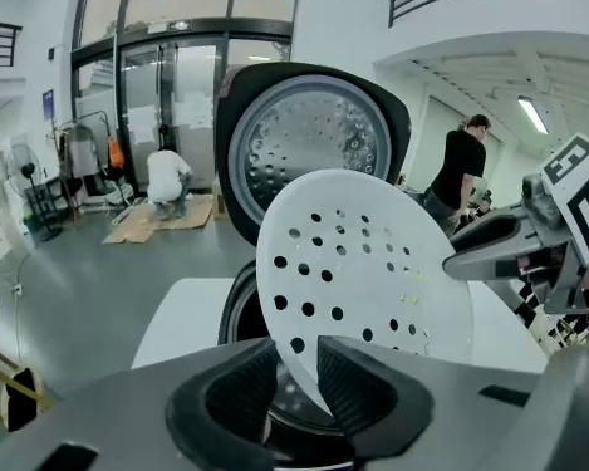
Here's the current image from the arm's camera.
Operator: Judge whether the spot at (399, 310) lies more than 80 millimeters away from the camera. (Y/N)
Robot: Y
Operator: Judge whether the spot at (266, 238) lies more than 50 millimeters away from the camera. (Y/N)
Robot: Y
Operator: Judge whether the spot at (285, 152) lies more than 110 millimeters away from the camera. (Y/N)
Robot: Y
